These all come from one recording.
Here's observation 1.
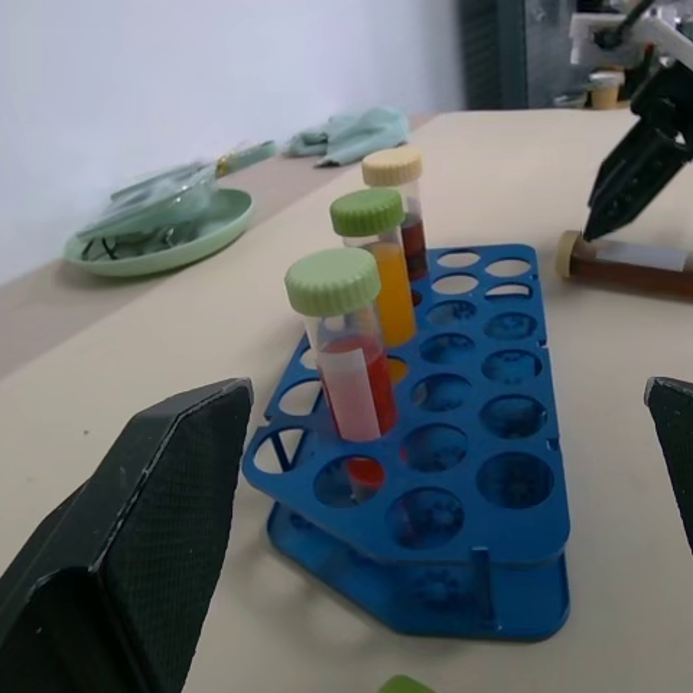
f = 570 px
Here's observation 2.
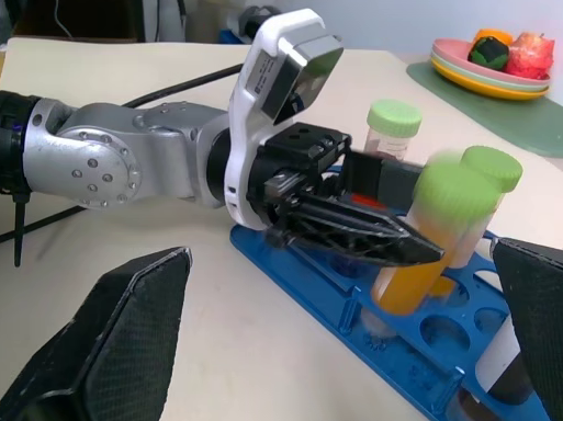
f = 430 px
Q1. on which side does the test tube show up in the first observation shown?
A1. right

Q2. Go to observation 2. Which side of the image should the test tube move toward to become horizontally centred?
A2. left

